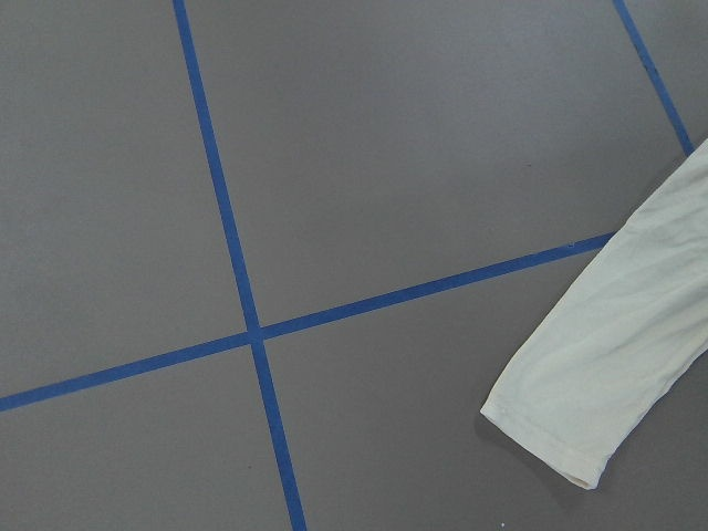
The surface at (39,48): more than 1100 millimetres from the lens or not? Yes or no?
no
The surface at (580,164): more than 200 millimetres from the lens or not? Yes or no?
yes
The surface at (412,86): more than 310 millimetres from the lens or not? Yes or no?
yes
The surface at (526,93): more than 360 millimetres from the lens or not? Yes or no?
yes
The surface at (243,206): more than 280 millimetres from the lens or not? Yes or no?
yes
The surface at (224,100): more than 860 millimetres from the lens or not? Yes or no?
no
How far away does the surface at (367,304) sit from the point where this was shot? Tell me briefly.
Around 405 millimetres.
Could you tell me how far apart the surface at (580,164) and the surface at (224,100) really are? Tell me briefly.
312 millimetres or so.
